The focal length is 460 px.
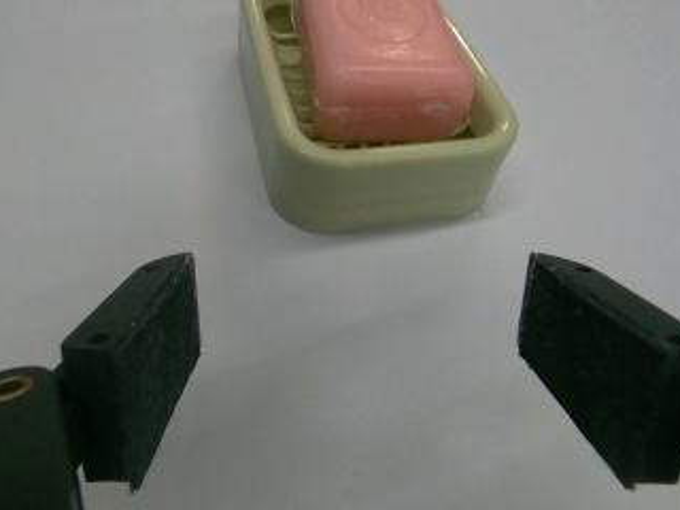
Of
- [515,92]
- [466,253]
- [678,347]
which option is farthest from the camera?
[515,92]

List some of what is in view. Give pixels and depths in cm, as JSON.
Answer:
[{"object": "pale beige soap dish", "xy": [370, 192], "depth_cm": 15.3}]

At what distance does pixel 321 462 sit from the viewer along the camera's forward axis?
0.12m

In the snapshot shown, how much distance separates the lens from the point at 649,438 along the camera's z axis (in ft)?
0.23

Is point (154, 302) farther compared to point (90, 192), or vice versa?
point (90, 192)

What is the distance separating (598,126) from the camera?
222mm

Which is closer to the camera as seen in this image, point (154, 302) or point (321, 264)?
point (154, 302)

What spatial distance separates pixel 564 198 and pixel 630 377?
134 mm

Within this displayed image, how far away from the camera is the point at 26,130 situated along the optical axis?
17.2 cm

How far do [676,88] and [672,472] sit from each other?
0.24 metres

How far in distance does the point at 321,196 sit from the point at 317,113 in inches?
1.07

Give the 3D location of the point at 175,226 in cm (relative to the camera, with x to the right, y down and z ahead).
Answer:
(-5.8, -1.0, 15.8)

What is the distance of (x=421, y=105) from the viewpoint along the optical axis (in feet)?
0.50

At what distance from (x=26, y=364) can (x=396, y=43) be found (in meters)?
0.15

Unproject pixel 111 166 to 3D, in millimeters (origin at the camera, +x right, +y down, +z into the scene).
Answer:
(-87, -33, 169)

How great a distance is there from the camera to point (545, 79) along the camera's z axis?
0.24 m

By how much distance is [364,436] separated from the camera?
129mm

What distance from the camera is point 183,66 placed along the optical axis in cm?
20.6
